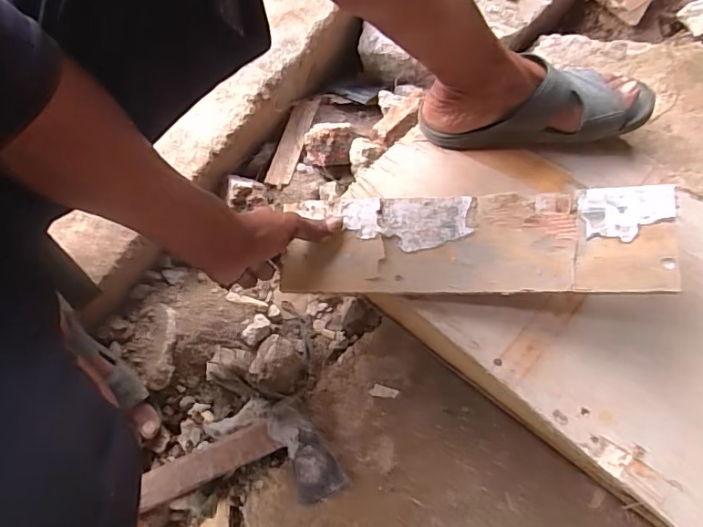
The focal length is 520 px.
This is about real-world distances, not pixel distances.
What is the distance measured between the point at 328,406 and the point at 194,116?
0.390 meters

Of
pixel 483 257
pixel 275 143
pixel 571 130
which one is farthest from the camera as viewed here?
pixel 275 143

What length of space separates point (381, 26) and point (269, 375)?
389 millimetres

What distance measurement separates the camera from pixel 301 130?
734 millimetres

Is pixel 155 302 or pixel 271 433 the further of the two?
pixel 155 302

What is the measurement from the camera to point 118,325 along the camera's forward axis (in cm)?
62.5

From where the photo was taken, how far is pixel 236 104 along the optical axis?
2.156 ft

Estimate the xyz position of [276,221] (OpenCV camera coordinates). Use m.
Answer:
(-0.073, -0.041, 0.504)

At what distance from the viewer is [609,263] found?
0.494 m

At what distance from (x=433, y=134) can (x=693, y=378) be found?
14.75 inches

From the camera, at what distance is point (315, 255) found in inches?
21.79

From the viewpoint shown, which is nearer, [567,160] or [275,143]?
[567,160]

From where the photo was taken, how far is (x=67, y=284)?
1.236 ft

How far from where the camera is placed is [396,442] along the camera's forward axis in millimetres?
568

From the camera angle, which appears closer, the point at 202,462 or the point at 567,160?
the point at 202,462

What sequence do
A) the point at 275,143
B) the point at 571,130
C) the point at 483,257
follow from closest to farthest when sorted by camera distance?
the point at 483,257 < the point at 571,130 < the point at 275,143

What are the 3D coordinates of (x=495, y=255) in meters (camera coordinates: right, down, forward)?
(0.143, -0.008, 0.521)

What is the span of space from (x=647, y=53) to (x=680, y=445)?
52.1cm

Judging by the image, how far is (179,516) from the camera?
57.8 cm

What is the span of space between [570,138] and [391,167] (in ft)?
0.692

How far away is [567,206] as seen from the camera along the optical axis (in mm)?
515

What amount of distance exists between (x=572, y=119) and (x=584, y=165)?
6.2 cm

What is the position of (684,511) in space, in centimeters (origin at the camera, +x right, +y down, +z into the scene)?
(29.3, 21.9, 46.3)
